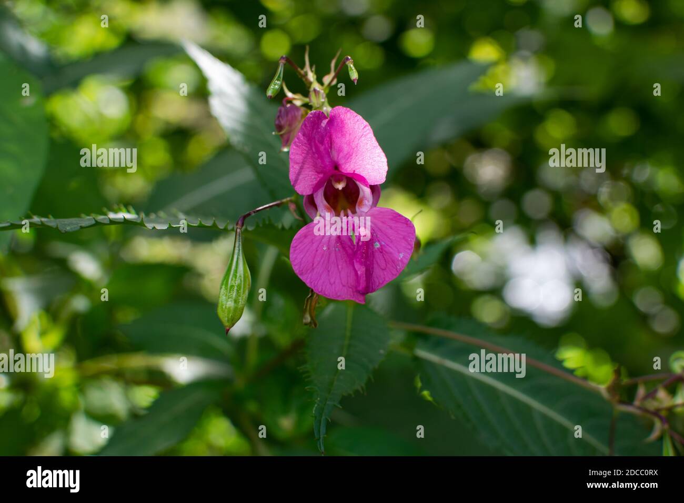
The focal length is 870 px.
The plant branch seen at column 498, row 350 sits 25 centimetres from the camera.
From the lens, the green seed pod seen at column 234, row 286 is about 19 centimetres away.
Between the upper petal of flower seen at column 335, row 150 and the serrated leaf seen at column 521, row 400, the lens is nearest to the upper petal of flower.
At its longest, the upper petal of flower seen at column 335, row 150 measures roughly 2 centimetres.
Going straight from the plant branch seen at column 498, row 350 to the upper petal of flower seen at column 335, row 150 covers 9 centimetres.
